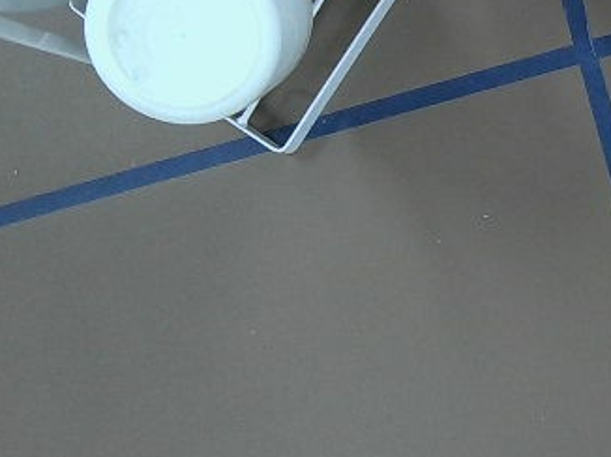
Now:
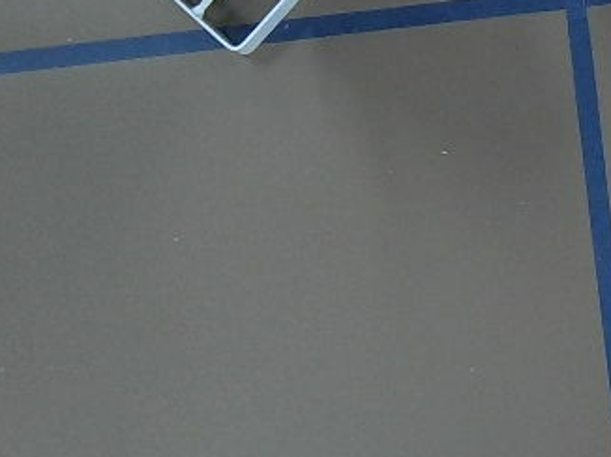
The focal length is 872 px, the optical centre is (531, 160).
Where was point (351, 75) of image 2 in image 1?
[389, 158]
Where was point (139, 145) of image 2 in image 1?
[207, 251]
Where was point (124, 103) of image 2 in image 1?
[189, 215]
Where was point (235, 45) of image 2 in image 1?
[279, 147]
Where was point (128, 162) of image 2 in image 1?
[199, 268]
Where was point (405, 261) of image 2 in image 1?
[464, 324]
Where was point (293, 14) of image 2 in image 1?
[327, 109]
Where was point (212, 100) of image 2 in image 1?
[267, 199]
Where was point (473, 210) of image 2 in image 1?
[520, 267]
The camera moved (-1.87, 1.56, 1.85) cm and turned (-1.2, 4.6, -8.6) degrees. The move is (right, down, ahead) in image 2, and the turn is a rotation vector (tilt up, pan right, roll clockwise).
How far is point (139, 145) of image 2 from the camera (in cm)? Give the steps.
Same point in image 1: (207, 251)
Lens distortion: small
With the camera's turn undone = (207, 251) rotated by (1.2, -4.6, 8.6) degrees = (116, 179)
Shift in y = 179 - 145 = 34 px
Pixels from centre = 179 - 160 = 19 px
Depth = (focal length * move down - pixels from centre * move ahead) / shift = (872 * 1.56 - 19 * 1.85) / 34 = (1360.32 - 35.15) / 34 = 1325.17 / 34 = 39.0 cm
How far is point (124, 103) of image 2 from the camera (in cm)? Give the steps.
Same point in image 1: (189, 215)
Lens distortion: small
With the camera's turn undone = (189, 215) rotated by (1.2, -4.6, 8.6) degrees = (103, 139)
Shift in y = 139 - 103 = 36 px
Pixels from centre = 139 - 160 = -21 px
Depth = (focal length * move down - pixels from centre * move ahead) / shift = (872 * 1.56 - (-21) * 1.85) / 36 = (1360.32 - (-38.85)) / 36 = 1399.17 / 36 = 38.9 cm
